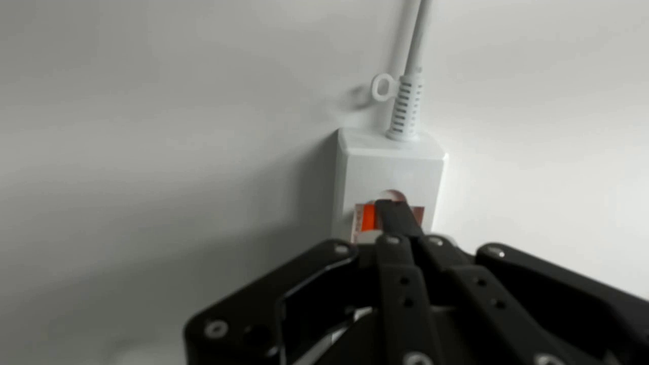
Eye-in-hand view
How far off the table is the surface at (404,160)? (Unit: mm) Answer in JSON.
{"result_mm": 39}

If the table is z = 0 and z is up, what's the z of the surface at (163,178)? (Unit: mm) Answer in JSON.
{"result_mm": 0}

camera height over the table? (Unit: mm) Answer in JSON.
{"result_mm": 193}

